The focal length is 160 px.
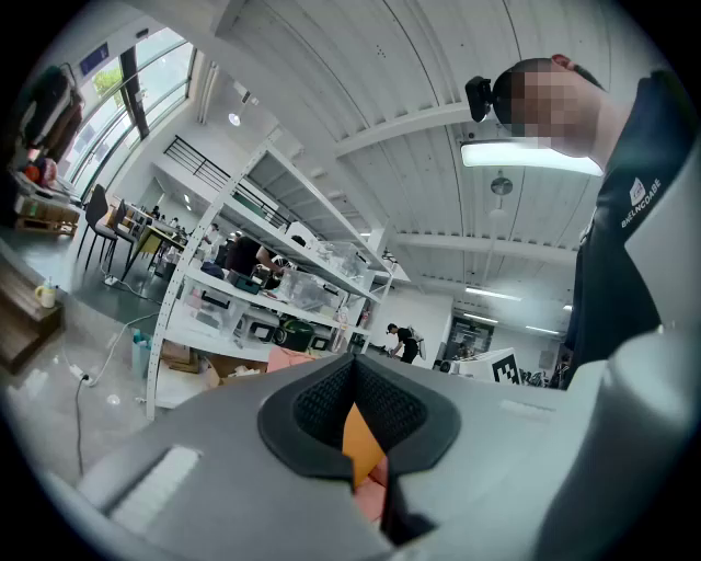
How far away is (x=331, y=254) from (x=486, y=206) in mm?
2031

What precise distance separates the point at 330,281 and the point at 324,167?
1.39m

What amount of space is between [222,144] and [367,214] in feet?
15.44

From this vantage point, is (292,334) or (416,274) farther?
(416,274)

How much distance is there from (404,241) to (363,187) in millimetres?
1282

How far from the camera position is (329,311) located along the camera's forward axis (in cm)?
147.6

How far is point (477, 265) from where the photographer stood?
2.92 metres

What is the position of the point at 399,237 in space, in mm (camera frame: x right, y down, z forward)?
(889, -727, 3077)

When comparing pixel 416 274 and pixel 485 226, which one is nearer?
pixel 485 226

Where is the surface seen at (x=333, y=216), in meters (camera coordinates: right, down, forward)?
(-0.165, -0.494, 1.344)

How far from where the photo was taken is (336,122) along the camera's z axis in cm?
142.3

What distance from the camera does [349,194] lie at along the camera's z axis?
2.21 metres

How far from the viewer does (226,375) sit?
89.9 cm

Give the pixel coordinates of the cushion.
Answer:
(363, 445)

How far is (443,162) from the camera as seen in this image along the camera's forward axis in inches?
57.82

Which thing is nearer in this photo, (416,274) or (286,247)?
(286,247)

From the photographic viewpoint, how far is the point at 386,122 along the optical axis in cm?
122.5

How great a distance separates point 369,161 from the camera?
1859 mm
